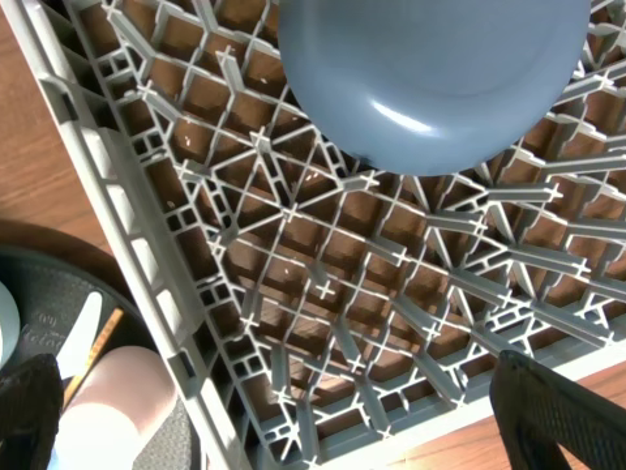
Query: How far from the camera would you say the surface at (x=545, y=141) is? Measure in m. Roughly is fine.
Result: 0.37
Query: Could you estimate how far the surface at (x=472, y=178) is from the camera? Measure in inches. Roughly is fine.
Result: 14
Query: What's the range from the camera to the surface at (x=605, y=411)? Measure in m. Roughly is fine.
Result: 0.07
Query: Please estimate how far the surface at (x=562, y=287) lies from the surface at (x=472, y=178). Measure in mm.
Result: 124
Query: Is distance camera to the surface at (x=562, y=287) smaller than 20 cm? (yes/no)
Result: no
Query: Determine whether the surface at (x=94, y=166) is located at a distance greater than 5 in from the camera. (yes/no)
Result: yes
